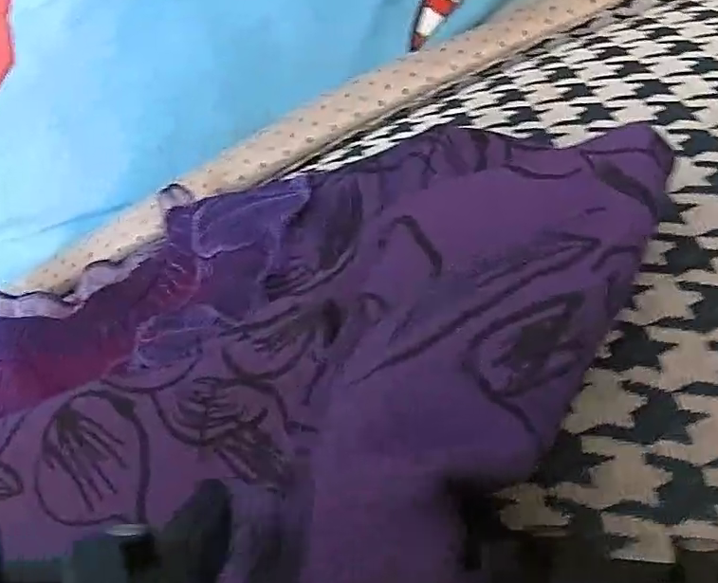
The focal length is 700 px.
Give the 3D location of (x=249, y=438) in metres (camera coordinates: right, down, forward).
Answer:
(-0.030, 0.040, 0.190)

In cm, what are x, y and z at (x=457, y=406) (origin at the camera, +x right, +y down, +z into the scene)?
(1.8, 2.1, 12.6)

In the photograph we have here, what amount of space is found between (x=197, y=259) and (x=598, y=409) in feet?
0.59

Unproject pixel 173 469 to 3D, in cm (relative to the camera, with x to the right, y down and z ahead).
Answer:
(-5.4, 5.2, 19.7)

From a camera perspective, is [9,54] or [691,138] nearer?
[691,138]

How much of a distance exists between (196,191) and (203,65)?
0.07 metres

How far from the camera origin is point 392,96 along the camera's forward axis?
33.1 centimetres

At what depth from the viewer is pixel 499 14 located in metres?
0.34

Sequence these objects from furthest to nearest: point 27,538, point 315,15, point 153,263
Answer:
point 315,15, point 153,263, point 27,538

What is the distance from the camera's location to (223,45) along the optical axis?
0.35 metres

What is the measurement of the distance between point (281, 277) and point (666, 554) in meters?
0.16

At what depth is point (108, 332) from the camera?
286 millimetres

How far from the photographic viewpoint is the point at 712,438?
5.59 inches

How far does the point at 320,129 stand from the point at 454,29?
0.09 m

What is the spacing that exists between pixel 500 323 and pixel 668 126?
0.446 ft

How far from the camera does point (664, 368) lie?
0.16 metres

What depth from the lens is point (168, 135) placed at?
370 millimetres

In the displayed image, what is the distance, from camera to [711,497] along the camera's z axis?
133 millimetres

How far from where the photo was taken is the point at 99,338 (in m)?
0.29

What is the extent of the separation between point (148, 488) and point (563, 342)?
130 millimetres

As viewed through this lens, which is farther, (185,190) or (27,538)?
(185,190)

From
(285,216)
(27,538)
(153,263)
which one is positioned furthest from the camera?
(153,263)

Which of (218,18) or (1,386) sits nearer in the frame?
(1,386)
